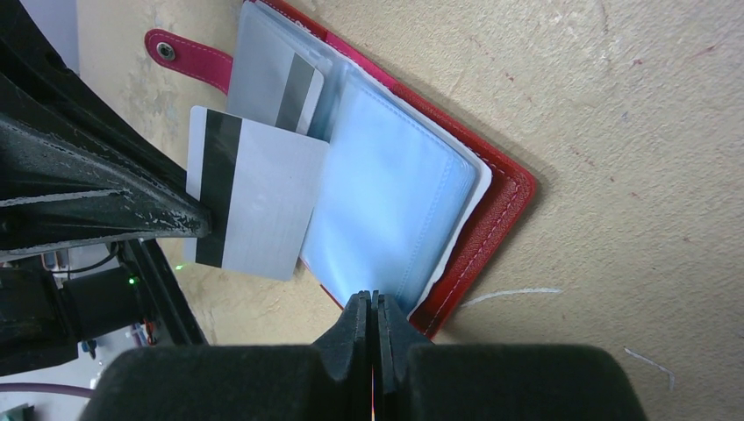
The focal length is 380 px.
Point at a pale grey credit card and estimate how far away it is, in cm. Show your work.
Location: (254, 170)
Edges: (187, 182), (312, 208)
Apparent span = √((312 - 187)² + (208 - 182)²) = 128 px
True span ≈ 5.3 cm
Distance from the camera = focal length · true span / apparent span = 380 · 5.3 / 128 = 15.7 cm
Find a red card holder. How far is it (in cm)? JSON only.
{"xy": [195, 59], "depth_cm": 20.9}
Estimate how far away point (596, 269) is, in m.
0.102
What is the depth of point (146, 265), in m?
0.389
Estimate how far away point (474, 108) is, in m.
0.116
